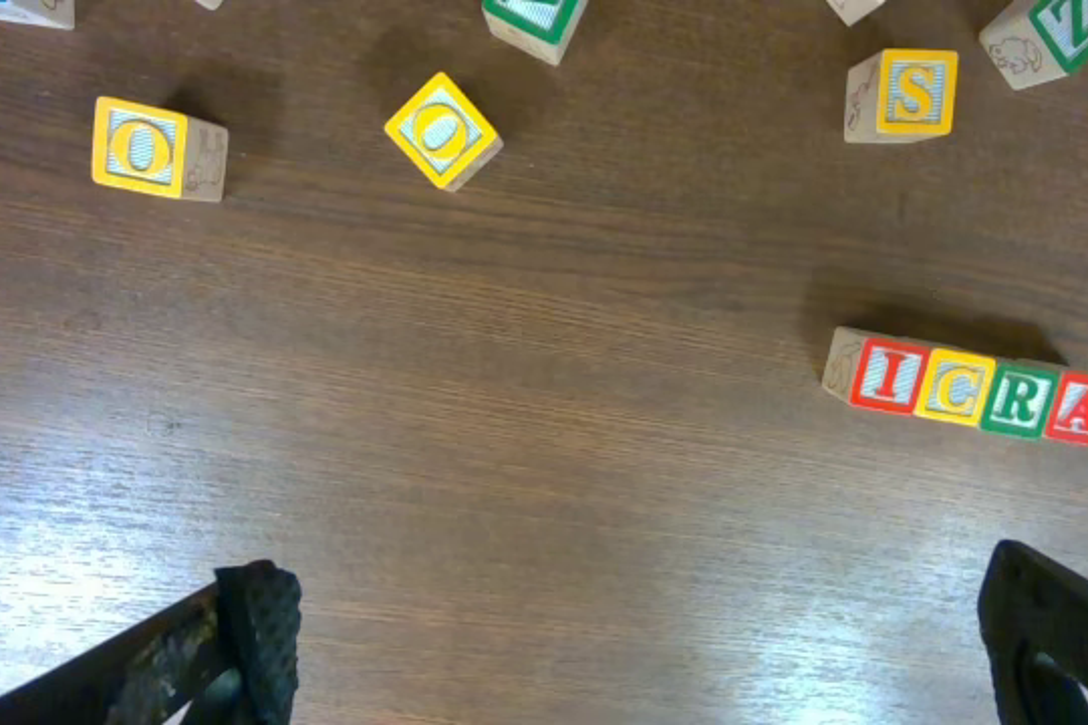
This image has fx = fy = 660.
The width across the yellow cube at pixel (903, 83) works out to 0.040m.
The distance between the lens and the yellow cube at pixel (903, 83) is 0.250m.
